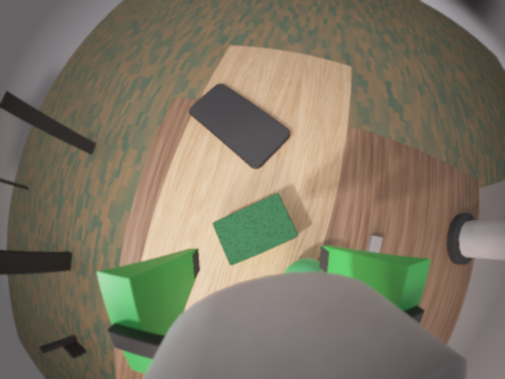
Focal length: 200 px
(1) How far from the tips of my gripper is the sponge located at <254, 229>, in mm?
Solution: approximately 87 millimeters
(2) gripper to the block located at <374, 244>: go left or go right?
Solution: right
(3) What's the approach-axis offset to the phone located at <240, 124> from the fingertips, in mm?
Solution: approximately 135 millimeters
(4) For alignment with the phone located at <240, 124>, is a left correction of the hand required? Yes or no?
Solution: yes
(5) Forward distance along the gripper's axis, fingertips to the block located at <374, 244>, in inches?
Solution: approximately 2.9 inches
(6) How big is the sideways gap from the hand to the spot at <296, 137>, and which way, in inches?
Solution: right 2.4 inches
